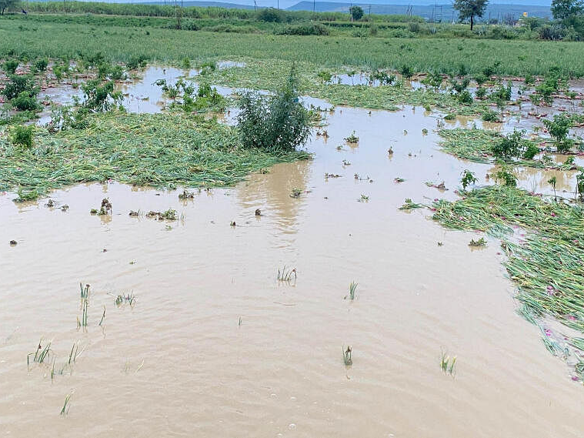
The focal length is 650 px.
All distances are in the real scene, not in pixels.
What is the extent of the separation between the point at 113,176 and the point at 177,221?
219 centimetres

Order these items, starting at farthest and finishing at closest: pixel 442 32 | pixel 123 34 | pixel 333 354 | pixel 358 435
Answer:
1. pixel 442 32
2. pixel 123 34
3. pixel 333 354
4. pixel 358 435

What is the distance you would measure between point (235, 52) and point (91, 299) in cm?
2764

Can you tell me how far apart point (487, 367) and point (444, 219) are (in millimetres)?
3513

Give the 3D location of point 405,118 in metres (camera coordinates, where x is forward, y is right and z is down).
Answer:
(16.00, 2.79, -2.48)

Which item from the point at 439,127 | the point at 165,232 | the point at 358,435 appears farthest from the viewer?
the point at 439,127

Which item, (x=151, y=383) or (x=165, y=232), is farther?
(x=165, y=232)

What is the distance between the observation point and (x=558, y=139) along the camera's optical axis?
42.1 ft

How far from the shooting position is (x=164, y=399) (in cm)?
437

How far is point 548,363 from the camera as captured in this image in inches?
197

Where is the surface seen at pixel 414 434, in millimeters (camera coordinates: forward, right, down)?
(4169, 782, 1380)

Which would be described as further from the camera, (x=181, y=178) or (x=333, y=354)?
(x=181, y=178)

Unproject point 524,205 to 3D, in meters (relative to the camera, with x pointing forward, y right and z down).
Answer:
(8.69, 3.08, -0.18)

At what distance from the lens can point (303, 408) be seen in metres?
4.36

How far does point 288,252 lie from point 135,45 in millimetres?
28296

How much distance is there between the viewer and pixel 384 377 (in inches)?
188

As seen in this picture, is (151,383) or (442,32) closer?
(151,383)

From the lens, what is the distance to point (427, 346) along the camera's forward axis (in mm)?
5226

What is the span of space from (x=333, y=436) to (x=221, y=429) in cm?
72

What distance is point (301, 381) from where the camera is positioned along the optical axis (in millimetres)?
4668

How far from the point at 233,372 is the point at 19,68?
22238mm

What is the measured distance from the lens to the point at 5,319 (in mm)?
5327

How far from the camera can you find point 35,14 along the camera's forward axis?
59.8m
